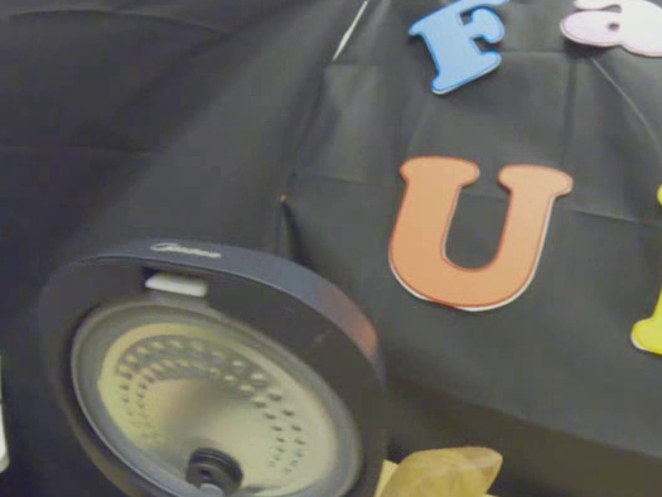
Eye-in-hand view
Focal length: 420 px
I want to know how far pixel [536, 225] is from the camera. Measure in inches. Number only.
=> 25.4
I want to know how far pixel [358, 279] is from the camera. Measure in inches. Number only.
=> 33.0
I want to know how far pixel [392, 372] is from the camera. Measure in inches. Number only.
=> 29.4
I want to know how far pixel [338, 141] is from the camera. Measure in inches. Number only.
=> 37.1
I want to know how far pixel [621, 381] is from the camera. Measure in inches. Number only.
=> 18.9
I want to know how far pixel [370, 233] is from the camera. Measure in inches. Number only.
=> 33.3
